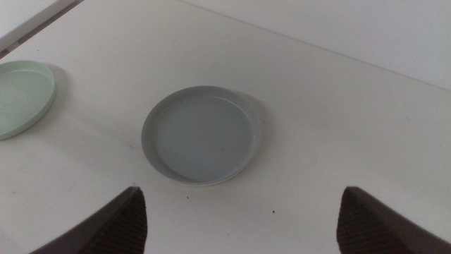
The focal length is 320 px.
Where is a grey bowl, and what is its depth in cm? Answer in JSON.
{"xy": [201, 135], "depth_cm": 51.0}
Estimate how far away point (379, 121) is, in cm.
51.2
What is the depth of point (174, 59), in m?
0.621
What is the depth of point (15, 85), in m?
0.608
